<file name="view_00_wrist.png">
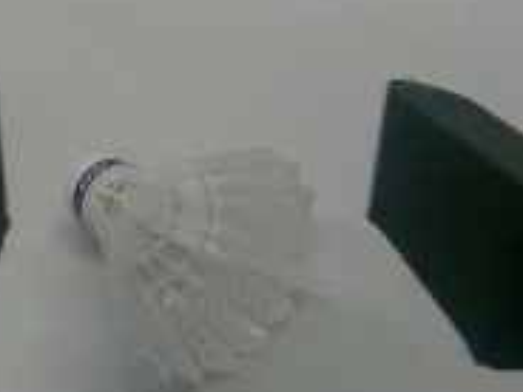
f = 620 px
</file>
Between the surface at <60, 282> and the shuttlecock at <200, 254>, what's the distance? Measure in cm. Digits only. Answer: 4.6
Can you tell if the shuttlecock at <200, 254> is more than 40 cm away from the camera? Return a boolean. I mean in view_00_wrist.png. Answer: False
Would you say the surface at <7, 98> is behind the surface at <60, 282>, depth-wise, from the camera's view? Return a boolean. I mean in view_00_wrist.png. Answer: True
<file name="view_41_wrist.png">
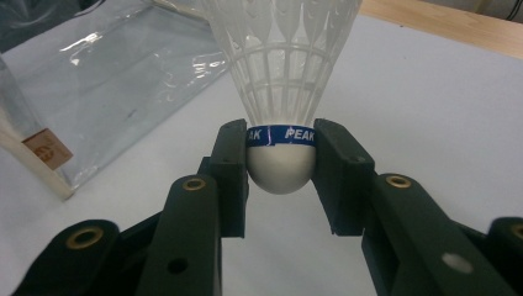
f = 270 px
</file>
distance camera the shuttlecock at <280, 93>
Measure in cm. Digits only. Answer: 9.6
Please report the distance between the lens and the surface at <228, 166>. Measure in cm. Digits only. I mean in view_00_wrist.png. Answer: 18.1
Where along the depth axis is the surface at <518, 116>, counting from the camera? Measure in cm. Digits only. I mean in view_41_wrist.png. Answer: 21.7
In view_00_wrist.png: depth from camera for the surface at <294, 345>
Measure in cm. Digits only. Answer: 18.5
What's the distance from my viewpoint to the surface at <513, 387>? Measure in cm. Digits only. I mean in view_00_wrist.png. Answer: 18.1
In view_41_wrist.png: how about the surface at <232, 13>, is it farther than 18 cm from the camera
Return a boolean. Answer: False
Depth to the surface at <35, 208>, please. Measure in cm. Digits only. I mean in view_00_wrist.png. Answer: 21.5
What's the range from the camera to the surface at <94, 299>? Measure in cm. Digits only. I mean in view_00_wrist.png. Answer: 19.0
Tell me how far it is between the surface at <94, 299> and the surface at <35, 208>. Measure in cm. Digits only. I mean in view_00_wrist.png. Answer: 4.7
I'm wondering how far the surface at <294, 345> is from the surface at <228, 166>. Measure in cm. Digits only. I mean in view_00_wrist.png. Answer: 5.4
